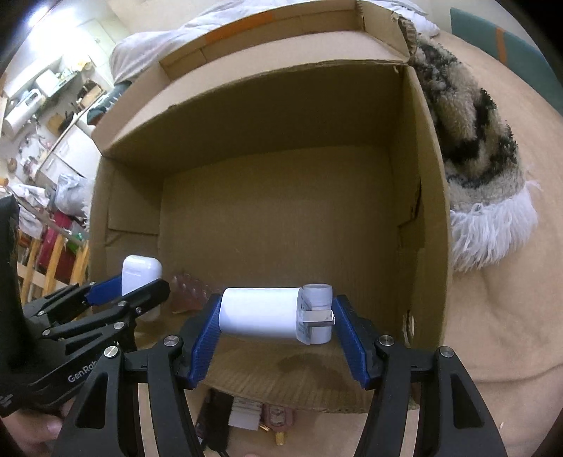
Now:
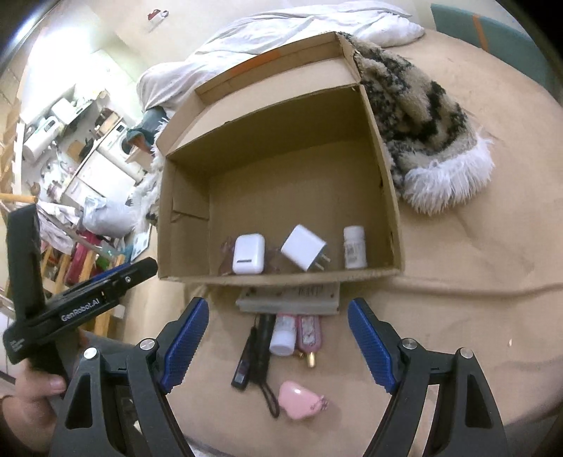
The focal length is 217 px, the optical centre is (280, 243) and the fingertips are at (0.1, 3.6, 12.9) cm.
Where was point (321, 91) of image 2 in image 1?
[336, 62]
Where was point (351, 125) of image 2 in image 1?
[372, 124]
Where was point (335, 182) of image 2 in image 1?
[337, 207]
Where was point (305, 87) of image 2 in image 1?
[309, 57]
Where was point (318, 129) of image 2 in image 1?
[322, 124]
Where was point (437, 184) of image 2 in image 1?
[478, 239]
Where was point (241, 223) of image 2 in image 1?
[200, 245]
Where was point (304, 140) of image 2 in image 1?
[297, 137]
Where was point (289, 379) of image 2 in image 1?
[253, 452]
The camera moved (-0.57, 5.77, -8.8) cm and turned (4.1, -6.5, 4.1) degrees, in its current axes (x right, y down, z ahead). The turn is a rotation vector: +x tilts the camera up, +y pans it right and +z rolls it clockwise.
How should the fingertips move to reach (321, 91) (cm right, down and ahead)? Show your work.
Same point in image 1: (336, 62)
Lens distortion: noticeable, but triangulation still works here
With the camera's turn undone = (336, 62) rotated by (-4.1, 6.5, -4.1) degrees = (347, 77)
Parallax in x = 347 - 321 = 26 px
Pixels from centre = 347 - 280 = 67 px
Depth = (focal length · move right - pixels from centre · move ahead) / parallax = (217 · (-0.57) - 67 · (-8.8)) / 26 = (-123.69 - (-589.6)) / 26 = 465.91 / 26 = 17.9 cm
Right of the camera ≈ 4.2 cm
Down from the camera ≈ -15.7 cm
Offset = (right, down, depth) - fingertips = (4.2, -15.7, 17.9) - (0.1, 3.6, 12.9) = (4.1, -19.3, 5.0) cm
Between the fingers? no
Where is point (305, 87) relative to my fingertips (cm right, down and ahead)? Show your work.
Same point in image 1: (309, 57)
Lens distortion: too large to triangulate
Depth ≈ 19.1 cm
Right of the camera ≈ 2.8 cm
Down from the camera ≈ -17.1 cm
Offset = (right, down, depth) - fingertips = (2.8, -17.1, 19.1) - (0.1, 3.6, 12.9) = (2.7, -20.7, 6.2) cm
Between the fingers? no
